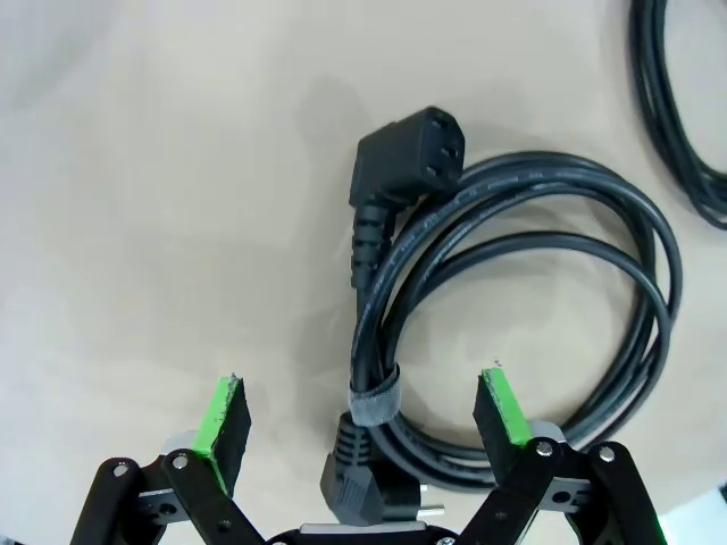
**Question:** I want to know how far the point at (175,379) is from the camera. Answer in cm.
**Answer:** 16.3 centimetres.

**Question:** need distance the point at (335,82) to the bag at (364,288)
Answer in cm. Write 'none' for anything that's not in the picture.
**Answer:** none

**Question:** Give a pixel on a thick coil, and its distance along the optical axis in cm. Write 'none' for anything that's not in the picture.
**Answer:** (375,308), 13.3 centimetres

**Question:** Quick one: the point at (172,476) nearer the lens than the point at (272,28)? Yes or no?
**Answer:** Yes.

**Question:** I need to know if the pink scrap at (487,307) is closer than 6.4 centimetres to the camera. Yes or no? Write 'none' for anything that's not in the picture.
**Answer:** none

